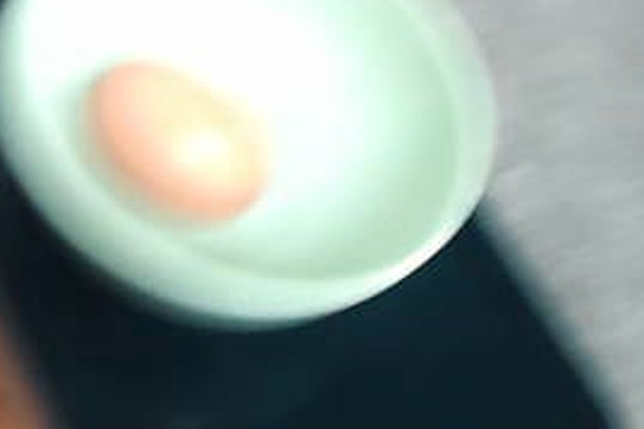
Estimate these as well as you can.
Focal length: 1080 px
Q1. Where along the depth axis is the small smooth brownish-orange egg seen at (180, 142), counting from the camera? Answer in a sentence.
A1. The distance from the camera to the small smooth brownish-orange egg seen at (180, 142) is 34.1 cm.

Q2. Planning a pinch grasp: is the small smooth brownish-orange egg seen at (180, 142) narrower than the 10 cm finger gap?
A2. yes

